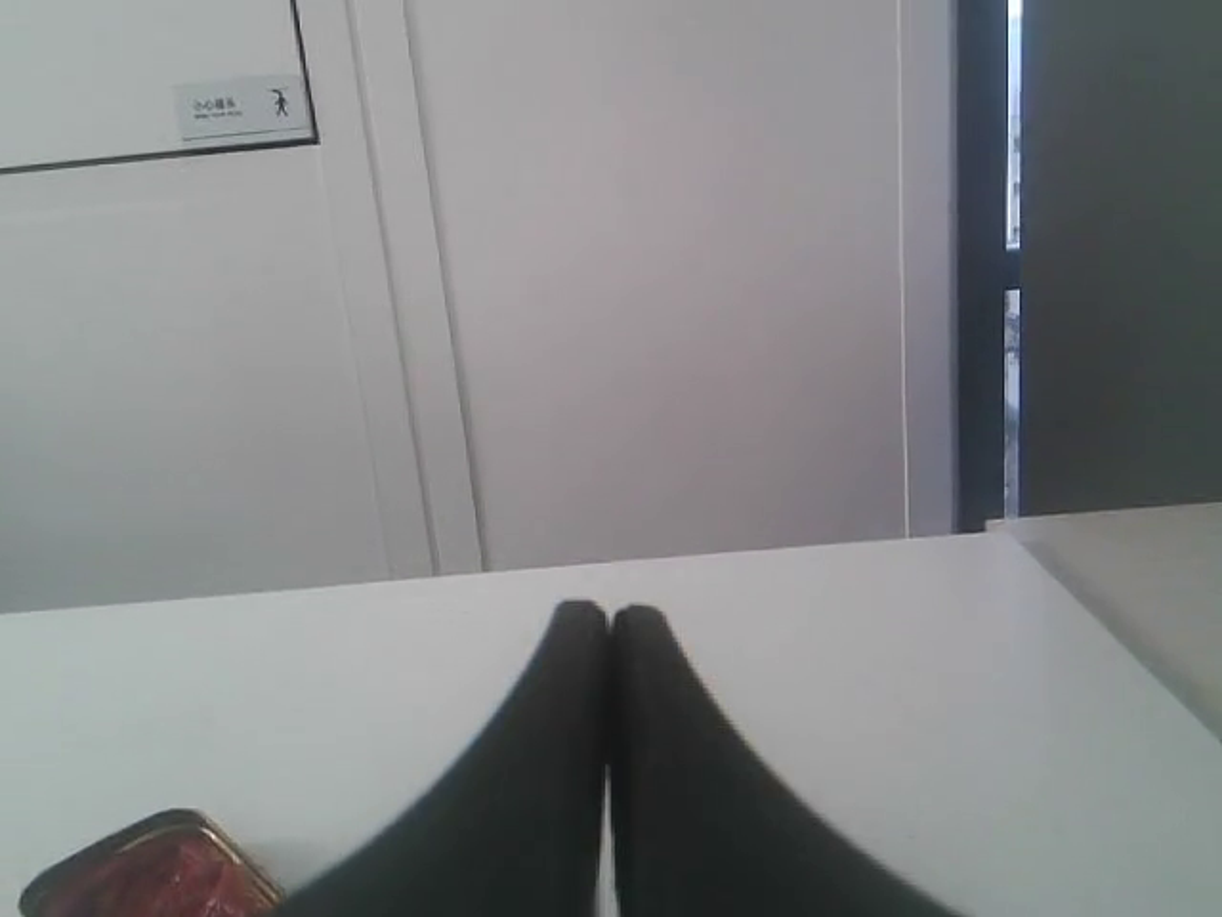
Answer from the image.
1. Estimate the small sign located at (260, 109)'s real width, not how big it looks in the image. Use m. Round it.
0.06 metres
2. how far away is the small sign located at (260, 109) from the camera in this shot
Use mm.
1023 millimetres
